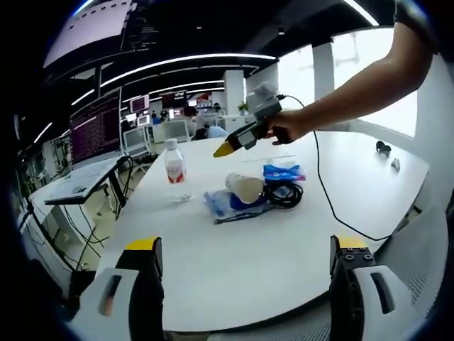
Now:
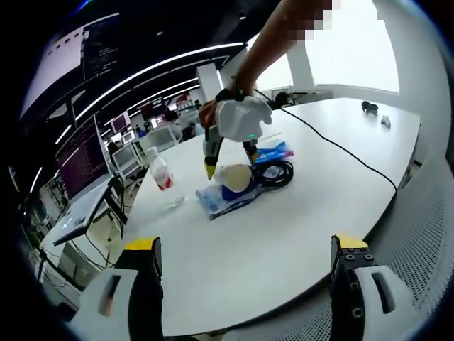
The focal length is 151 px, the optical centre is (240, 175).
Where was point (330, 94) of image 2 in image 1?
[347, 126]
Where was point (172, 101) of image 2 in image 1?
[193, 97]
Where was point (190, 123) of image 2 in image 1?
[205, 124]
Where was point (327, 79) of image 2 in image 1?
hidden
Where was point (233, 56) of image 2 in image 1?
[262, 68]
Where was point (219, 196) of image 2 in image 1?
[227, 203]
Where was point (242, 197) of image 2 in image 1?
[250, 209]
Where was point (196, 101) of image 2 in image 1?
[216, 103]
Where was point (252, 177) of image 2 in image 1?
[262, 193]
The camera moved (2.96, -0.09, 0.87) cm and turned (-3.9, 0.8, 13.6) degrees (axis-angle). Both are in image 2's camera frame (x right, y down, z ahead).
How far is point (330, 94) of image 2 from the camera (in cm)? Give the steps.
Same point in image 1: (347, 126)
Lens distortion: too large to triangulate
Estimated depth ≈ 211.1 cm
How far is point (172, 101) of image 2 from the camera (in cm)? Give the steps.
Same point in image 1: (193, 97)
Lens distortion: too large to triangulate
Estimated depth ≈ 508.0 cm
